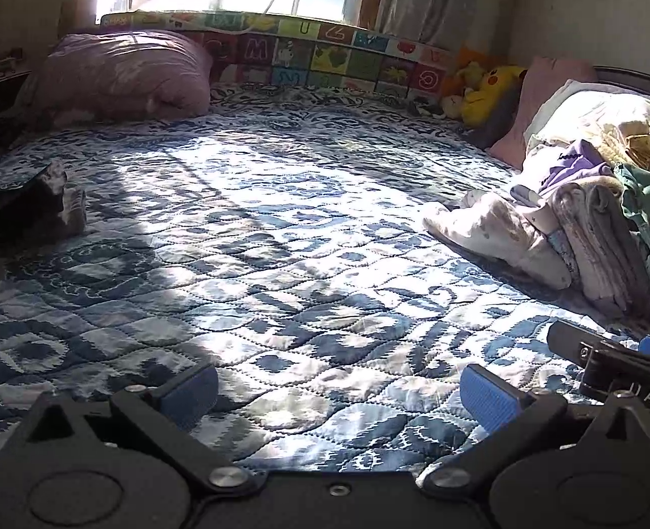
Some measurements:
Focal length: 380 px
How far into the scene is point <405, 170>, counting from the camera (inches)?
around 36.3 inches
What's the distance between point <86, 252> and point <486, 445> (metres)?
around 0.493 metres
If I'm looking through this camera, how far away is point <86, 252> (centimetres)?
around 41.7 centimetres
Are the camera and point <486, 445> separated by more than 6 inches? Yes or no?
no
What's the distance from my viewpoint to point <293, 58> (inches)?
around 60.7 inches
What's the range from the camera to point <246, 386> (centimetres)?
around 29.5 centimetres
